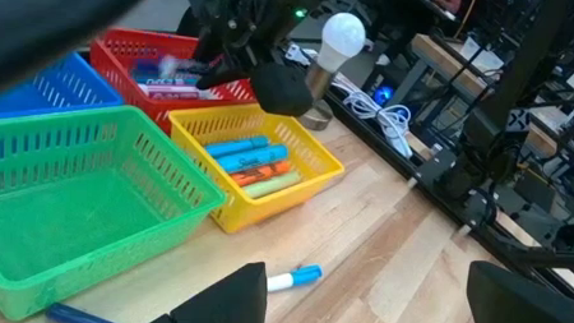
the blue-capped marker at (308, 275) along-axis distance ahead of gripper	22.6 centimetres
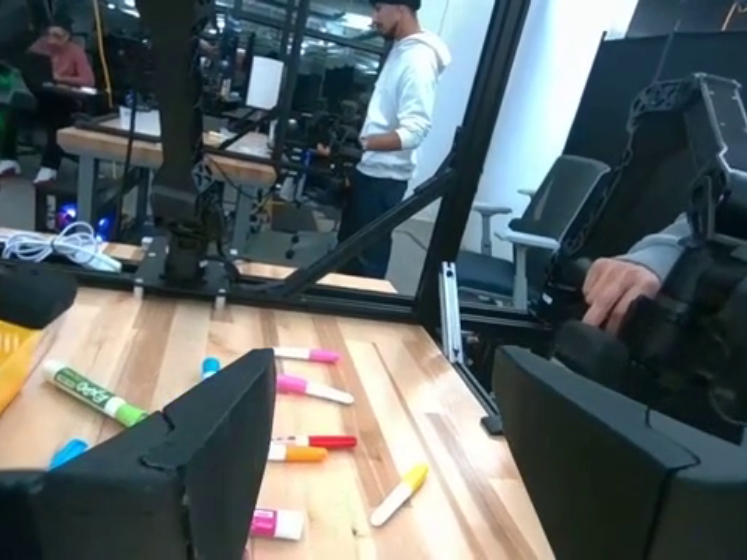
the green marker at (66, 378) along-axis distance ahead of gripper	29.5 centimetres
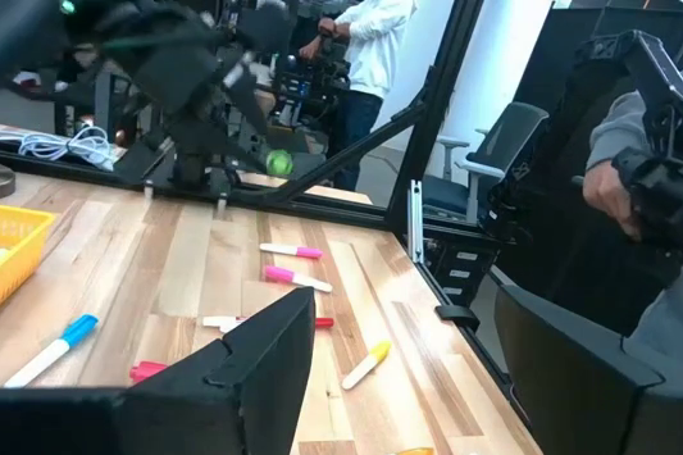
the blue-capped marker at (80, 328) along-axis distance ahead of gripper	20.0 centimetres
